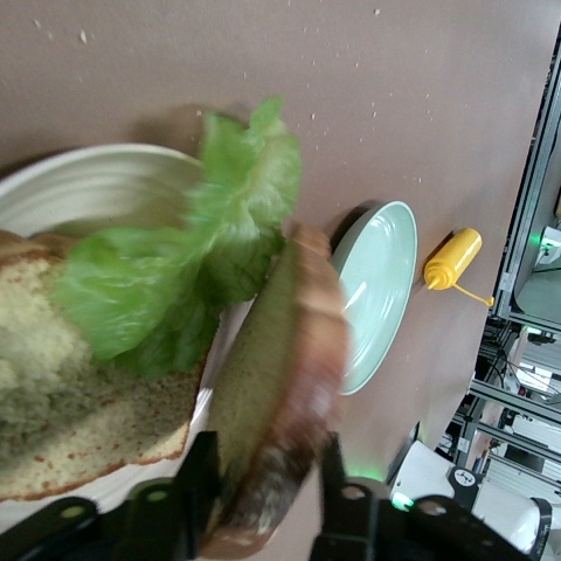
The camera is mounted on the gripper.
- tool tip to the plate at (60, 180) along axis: 2.1 cm
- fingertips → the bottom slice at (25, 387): 9.9 cm
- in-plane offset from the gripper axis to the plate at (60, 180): left 8.2 cm, then up 10.2 cm
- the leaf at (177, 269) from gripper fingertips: 9.1 cm
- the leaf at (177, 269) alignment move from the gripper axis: left 4.3 cm, then up 6.6 cm
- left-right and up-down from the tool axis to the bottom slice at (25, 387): left 9.5 cm, then up 2.1 cm
